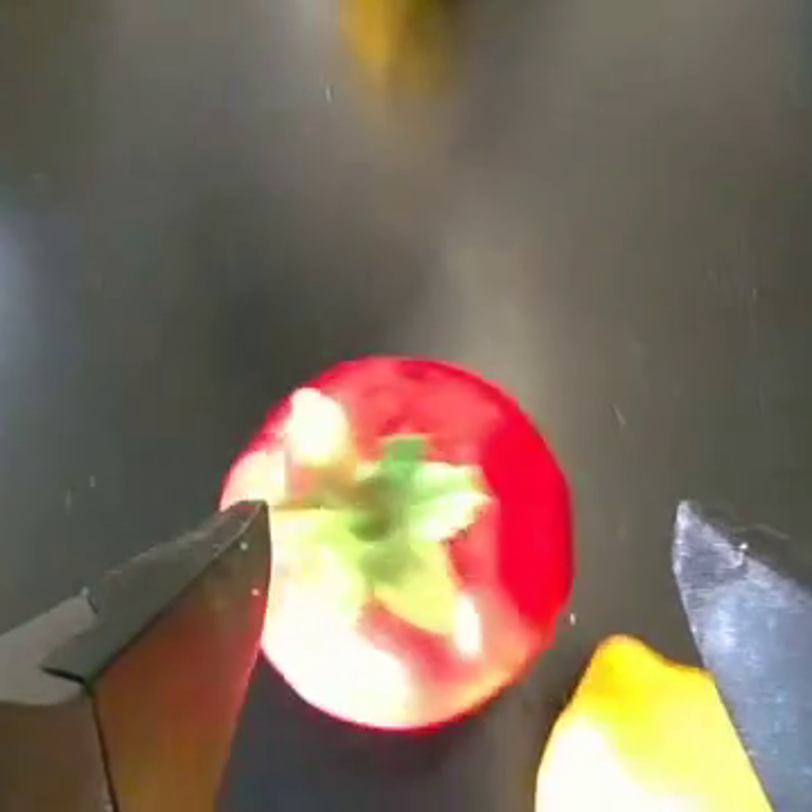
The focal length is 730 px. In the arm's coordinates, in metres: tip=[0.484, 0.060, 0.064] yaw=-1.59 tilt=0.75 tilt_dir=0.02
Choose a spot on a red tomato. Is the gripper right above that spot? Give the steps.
Red tomato: at (400, 542)
Going straight down, the gripper lands at: (480, 548)
Gap right in the image ~ -0.013 m
Gap up in the image ~ 0.001 m
Image right, in the arm's axes = (cos(yaw), sin(yaw)) = (cos(-1.59), sin(-1.59)) = (-0.019, -1.000)
Image up, in the arm's axes = (-sin(yaw), cos(yaw)) = (1.000, -0.019)
Move = gap right * image right + gap up * image up = -0.013 * (-0.019, -1.000) + 0.001 * (1.000, -0.019) = (0.001, 0.013) m
New position = tip + move = (0.484, 0.060) + (0.001, 0.013) = (0.485, 0.073) m
Distance to move = sqrt(0.001**2 + 0.013**2) = 0.013 m
Lined up (within 0.02 m)? 0.013 < 0.02, so yes
